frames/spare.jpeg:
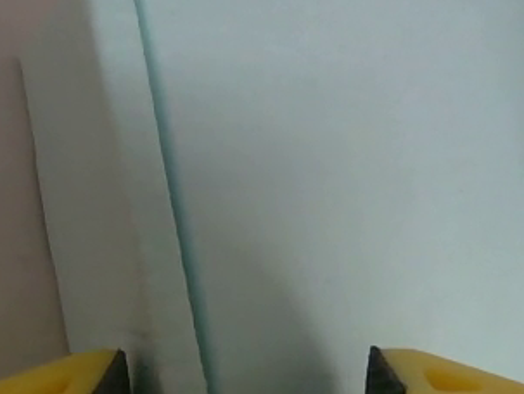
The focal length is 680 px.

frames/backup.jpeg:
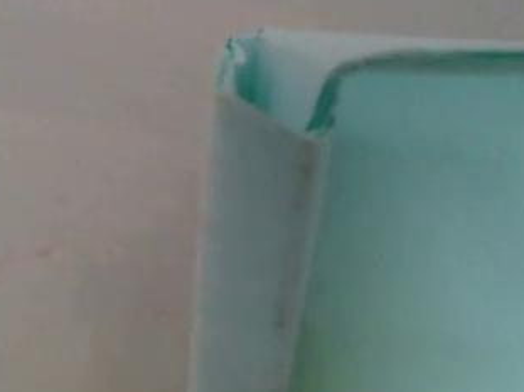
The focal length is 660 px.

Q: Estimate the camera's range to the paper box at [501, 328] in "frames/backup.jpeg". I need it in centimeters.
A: 11.8
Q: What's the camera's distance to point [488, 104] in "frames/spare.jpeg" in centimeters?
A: 13.4
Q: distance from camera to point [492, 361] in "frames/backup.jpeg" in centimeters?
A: 11.7
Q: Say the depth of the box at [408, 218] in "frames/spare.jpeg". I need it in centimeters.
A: 11.7
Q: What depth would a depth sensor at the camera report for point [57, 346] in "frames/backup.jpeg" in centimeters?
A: 10.8
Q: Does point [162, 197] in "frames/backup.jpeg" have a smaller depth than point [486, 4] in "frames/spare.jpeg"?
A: Yes
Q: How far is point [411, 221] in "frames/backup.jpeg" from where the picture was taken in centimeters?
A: 12.0
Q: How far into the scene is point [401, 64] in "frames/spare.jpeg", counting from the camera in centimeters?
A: 12.1
